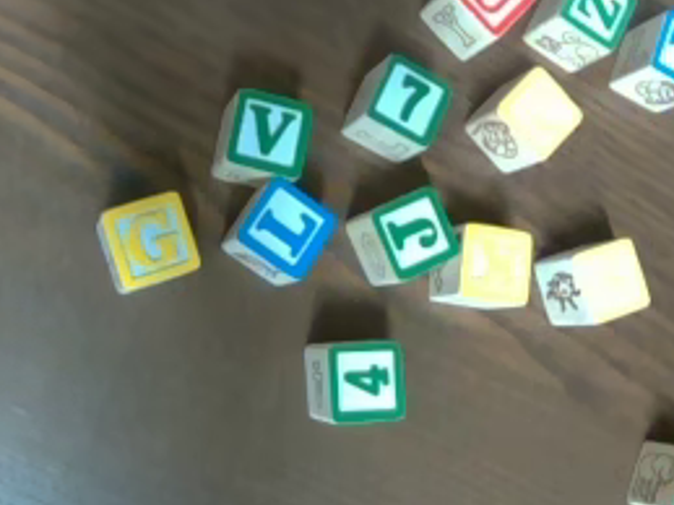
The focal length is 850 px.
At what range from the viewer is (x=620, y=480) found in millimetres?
393

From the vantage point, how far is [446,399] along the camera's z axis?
1.212 feet

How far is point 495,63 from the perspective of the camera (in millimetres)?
395

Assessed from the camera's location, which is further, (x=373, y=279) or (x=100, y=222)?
(x=373, y=279)

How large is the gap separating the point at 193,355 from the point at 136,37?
0.132 metres

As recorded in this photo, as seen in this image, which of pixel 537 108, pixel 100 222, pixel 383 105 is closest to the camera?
pixel 100 222

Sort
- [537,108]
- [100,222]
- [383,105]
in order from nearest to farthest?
1. [100,222]
2. [383,105]
3. [537,108]

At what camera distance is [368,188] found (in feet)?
1.206

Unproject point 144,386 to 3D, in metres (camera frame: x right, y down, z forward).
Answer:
(-0.077, 0.053, 0.328)

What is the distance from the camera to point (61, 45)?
331 millimetres

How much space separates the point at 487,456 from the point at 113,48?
23.4cm

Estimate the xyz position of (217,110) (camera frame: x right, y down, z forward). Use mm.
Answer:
(-51, -59, 349)

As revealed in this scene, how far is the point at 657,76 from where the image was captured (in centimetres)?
38.8

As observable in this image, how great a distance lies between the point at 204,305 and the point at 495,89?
0.546 ft

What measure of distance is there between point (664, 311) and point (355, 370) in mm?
168

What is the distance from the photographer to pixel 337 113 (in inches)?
14.43

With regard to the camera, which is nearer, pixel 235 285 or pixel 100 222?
pixel 100 222

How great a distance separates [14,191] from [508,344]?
22.0 cm

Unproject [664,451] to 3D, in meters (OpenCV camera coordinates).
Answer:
(0.142, 0.087, 0.384)

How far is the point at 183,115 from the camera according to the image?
344 mm

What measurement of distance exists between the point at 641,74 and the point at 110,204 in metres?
0.239

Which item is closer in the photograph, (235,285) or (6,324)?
(6,324)

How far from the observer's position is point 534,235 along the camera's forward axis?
39.1 centimetres
